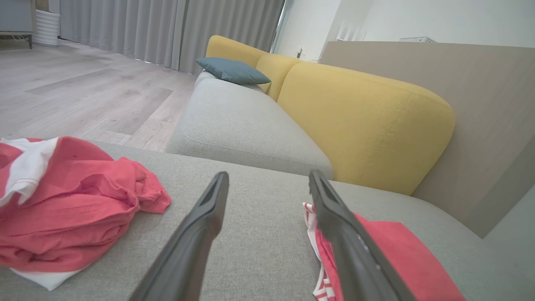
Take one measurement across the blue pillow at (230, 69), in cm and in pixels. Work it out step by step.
Physical size ≈ 66.2 cm
Edges: (195, 60), (271, 81)
Size in the image = √((271 − 195)² + (81 − 60)²) = 79 px
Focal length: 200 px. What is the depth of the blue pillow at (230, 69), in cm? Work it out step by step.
Distance = focal length × physical size / size in the image = 200 × 66.2 / 79 = 167.6 cm
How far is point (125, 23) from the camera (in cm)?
283.8
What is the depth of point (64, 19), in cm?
263.9
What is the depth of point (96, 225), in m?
0.181
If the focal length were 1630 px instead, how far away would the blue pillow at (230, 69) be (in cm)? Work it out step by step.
Distance = focal length × physical size / size in the image = 1630 × 66.2 / 79 = 1365.9 cm
